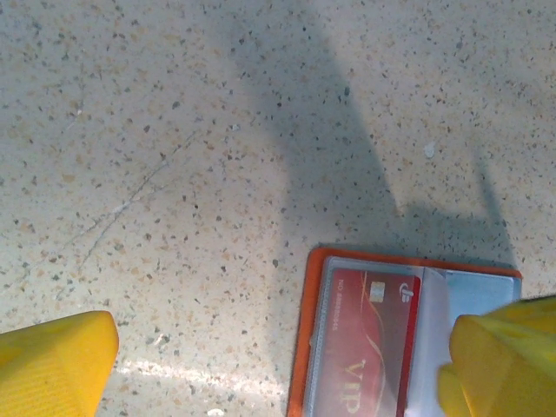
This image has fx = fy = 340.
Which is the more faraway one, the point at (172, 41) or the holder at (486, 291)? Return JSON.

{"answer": "holder at (486, 291)"}

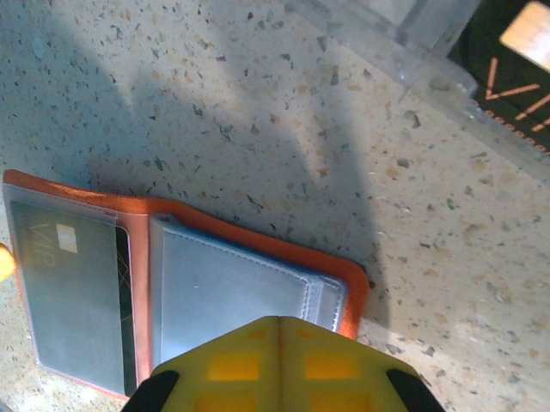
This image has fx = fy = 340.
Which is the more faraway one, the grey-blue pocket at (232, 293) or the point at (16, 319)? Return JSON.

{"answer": "point at (16, 319)"}

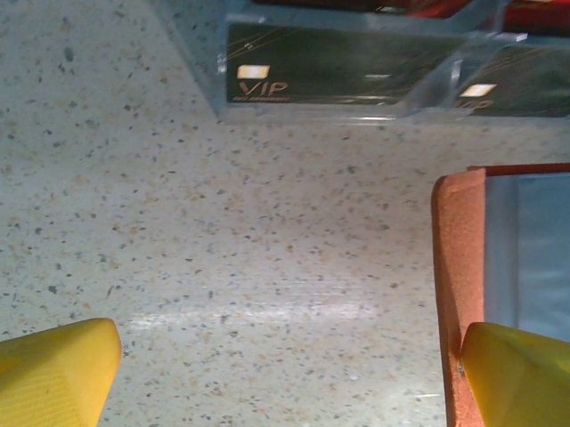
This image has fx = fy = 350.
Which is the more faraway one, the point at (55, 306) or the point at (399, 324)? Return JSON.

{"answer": "point at (399, 324)"}

